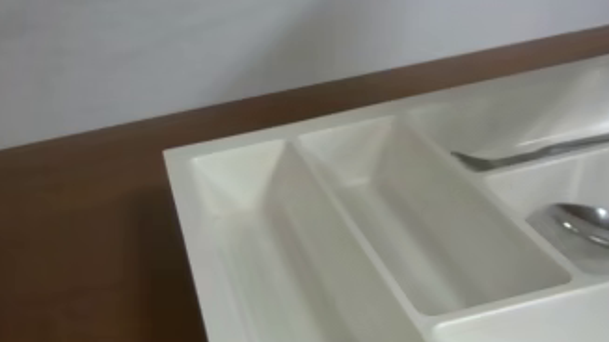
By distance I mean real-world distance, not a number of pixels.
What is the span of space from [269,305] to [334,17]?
1.170ft

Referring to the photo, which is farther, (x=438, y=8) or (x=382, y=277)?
(x=438, y=8)

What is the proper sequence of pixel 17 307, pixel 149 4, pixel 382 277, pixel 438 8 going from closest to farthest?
pixel 382 277
pixel 17 307
pixel 149 4
pixel 438 8

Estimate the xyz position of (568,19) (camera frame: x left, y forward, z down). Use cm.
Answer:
(-28.2, 71.0, -16.4)

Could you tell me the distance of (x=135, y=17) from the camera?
562 millimetres

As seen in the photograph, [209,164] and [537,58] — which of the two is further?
[537,58]

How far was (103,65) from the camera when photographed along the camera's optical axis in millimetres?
571

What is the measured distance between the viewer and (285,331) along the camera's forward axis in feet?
1.116

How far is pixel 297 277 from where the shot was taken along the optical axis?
1.246 ft

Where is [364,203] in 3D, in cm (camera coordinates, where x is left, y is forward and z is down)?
(-4.1, 44.8, 2.4)

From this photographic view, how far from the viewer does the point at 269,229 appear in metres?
0.425

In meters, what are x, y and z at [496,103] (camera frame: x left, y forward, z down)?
(-0.140, 0.478, -0.050)

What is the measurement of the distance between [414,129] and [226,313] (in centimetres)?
21.2

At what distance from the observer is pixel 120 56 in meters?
0.573

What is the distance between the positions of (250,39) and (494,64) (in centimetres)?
24.8

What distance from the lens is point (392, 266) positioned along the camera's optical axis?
15.19 inches

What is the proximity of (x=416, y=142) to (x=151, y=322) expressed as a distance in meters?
0.215

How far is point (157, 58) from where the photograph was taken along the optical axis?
0.584m

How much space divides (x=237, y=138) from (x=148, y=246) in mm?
102

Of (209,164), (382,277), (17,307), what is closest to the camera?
(382,277)

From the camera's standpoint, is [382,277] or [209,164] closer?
[382,277]

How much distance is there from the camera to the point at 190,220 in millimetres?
360

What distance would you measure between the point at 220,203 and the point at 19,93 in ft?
0.859
